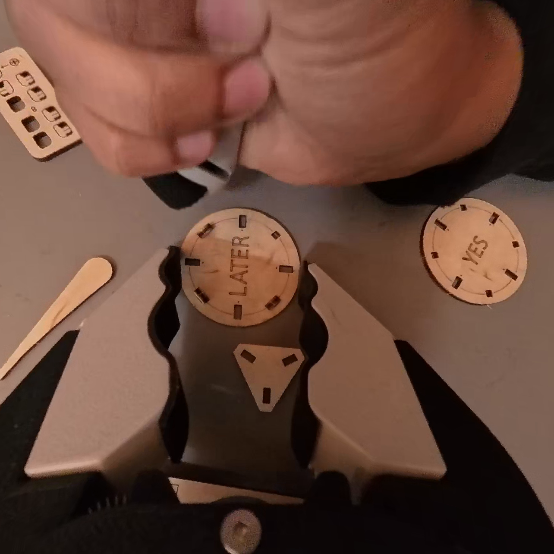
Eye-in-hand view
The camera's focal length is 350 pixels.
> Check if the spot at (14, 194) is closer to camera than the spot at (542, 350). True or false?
True
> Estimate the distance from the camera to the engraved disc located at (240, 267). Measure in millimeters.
153 millimetres
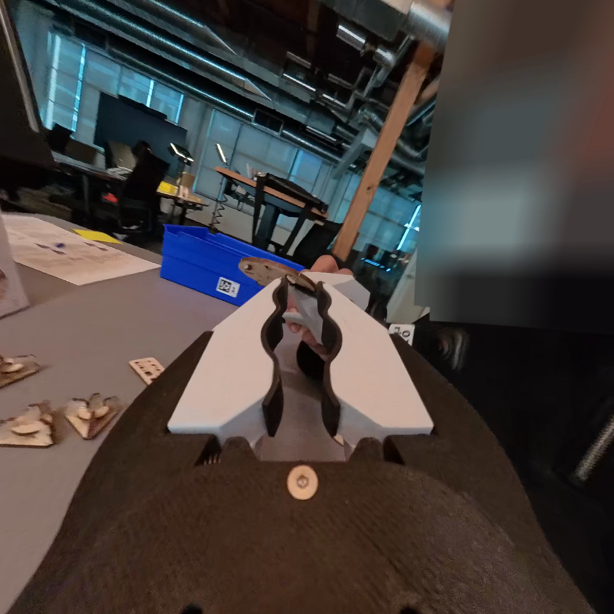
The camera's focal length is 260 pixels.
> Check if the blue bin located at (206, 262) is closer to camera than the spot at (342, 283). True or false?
False
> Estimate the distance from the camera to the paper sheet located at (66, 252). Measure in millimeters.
446 millimetres
